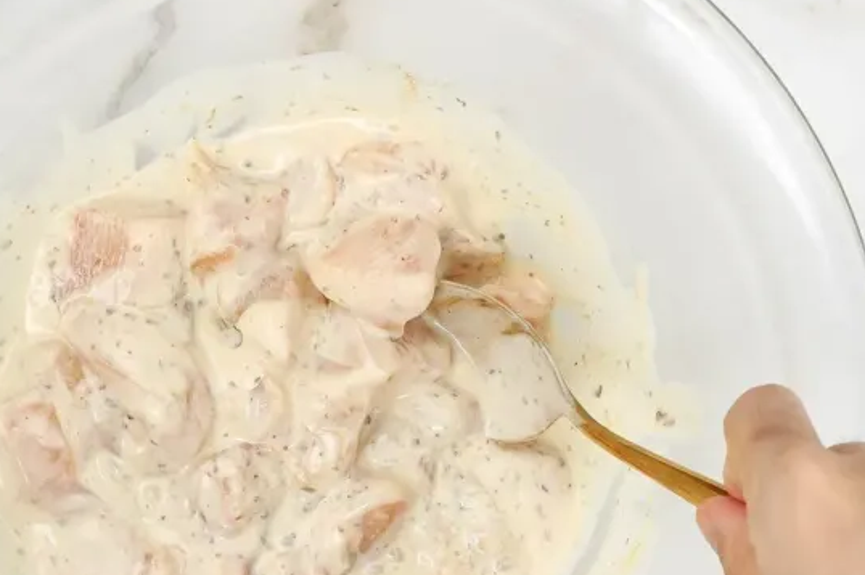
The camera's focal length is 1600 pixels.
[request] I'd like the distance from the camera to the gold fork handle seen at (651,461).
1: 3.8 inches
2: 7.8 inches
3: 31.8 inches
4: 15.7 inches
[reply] 4
